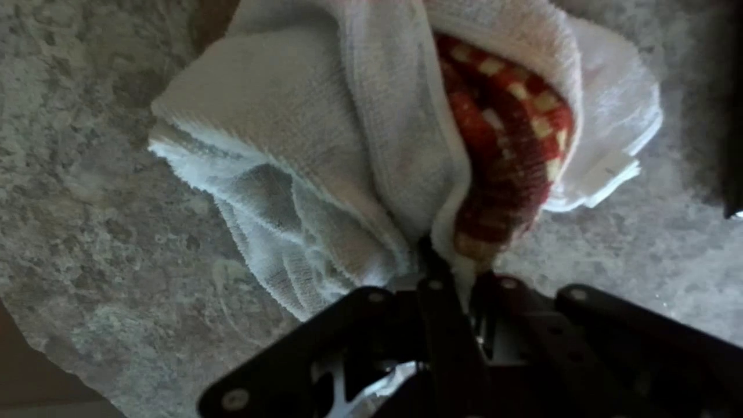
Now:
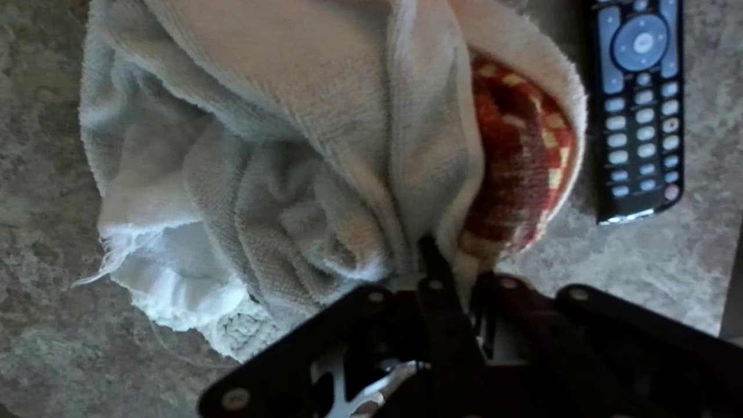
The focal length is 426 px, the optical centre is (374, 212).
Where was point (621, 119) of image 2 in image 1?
out of view
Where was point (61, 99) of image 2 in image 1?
[136, 68]
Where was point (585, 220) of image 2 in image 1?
[708, 212]
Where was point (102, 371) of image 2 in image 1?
[173, 350]
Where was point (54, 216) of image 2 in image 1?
[128, 193]
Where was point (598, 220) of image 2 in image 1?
[728, 213]
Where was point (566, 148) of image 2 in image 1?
moved
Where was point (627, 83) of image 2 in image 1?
out of view
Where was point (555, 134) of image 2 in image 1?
moved
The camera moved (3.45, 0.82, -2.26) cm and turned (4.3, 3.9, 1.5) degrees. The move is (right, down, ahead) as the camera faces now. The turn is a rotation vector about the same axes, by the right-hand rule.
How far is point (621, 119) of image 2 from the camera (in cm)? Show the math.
In image 1: out of view, so can't triangulate
Depth ~ 22.0 cm
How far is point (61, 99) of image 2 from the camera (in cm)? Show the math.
In image 1: (136, 68)
Lens distortion: small
Without the rotation = (136, 68) rotated by (-4.3, -3.9, -1.5) degrees = (99, 104)
Disparity in x = 99 - 61 = 38 px
Pixels from centre = 99 - 374 = -275 px
Depth = (focal length * move right - pixels from centre * move ahead) / disparity = (426 * 3.45 - (-275) * (-2.26)) / 38 = (1469.7 - 621.5) / 38 = 848.2 / 38 = 22.3 cm
